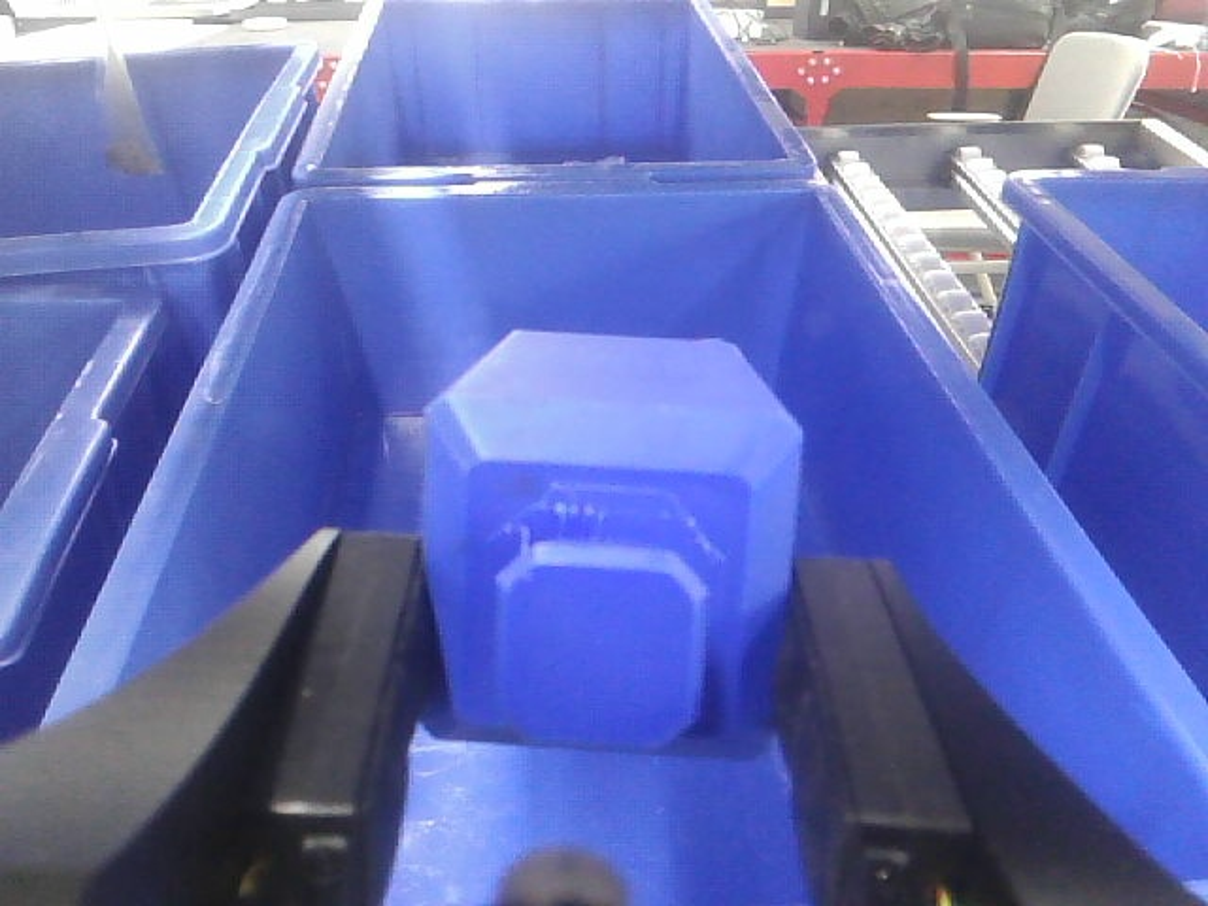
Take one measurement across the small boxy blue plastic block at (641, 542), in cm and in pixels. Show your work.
Real size ≈ 4.0 cm
Edges: (423, 532), (791, 549)
Size in the image = sqrt((791 - 423)^2 + (549 - 532)^2) = 368 px
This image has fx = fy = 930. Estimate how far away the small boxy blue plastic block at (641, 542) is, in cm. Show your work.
Distance from the camera = focal length * real size / size in the image = 930 * 4.0 / 368 = 10.1 cm
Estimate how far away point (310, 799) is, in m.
0.077
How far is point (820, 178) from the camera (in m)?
0.604
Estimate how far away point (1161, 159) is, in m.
1.077
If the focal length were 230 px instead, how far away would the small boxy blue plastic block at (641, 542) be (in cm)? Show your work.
Distance from the camera = focal length * real size / size in the image = 230 * 4.0 / 368 = 2.5 cm
